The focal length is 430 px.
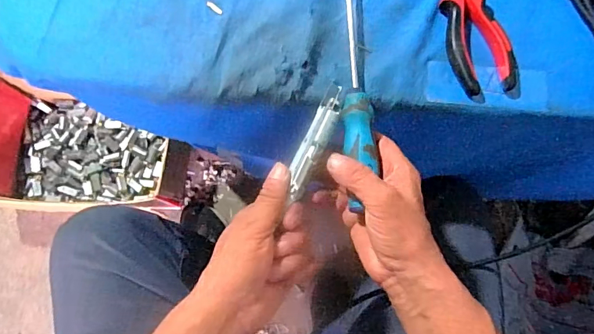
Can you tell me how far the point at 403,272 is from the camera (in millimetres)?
325

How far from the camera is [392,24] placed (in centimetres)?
40.7

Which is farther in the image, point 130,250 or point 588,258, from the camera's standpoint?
point 588,258

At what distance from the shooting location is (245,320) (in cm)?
32.3

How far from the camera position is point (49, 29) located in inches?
15.77

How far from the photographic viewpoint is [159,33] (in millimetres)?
400

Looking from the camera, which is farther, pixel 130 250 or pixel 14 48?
pixel 130 250

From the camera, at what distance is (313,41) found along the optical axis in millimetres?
392

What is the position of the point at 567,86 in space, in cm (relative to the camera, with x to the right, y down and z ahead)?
(25.8, -7.7, 39.2)

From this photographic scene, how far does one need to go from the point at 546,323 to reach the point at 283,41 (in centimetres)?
84.1

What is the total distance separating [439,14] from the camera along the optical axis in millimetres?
406

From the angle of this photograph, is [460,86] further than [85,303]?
No

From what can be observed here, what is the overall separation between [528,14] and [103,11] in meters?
0.41

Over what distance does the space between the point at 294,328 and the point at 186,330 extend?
0.69 metres

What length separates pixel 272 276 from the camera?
339 millimetres

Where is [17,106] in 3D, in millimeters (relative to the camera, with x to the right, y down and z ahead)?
(-615, -136, 969)

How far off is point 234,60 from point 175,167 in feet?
1.71

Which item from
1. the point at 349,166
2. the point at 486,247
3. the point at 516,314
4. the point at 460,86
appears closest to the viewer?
the point at 349,166

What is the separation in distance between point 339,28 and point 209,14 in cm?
12.5

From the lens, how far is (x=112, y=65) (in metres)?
0.40

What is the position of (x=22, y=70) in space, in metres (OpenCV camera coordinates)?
(-0.256, -0.091, 0.408)

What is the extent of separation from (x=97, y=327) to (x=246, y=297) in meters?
0.24

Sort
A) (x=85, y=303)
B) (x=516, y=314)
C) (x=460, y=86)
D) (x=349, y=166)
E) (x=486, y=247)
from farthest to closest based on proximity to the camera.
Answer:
(x=516, y=314) > (x=486, y=247) > (x=85, y=303) > (x=460, y=86) > (x=349, y=166)
